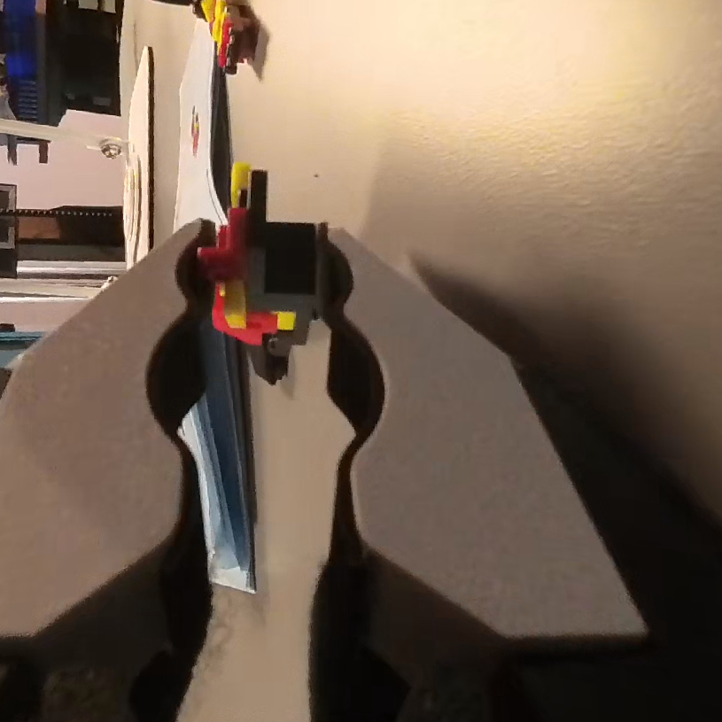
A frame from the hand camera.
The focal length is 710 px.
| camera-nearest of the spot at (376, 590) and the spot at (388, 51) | The spot at (376, 590) |
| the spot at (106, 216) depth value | 104.5 inches |
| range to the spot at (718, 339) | 3.2 inches |
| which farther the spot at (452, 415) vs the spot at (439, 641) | The spot at (452, 415) |
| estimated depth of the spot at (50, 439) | 3.2 inches |
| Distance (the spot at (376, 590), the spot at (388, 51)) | 4.6 inches |
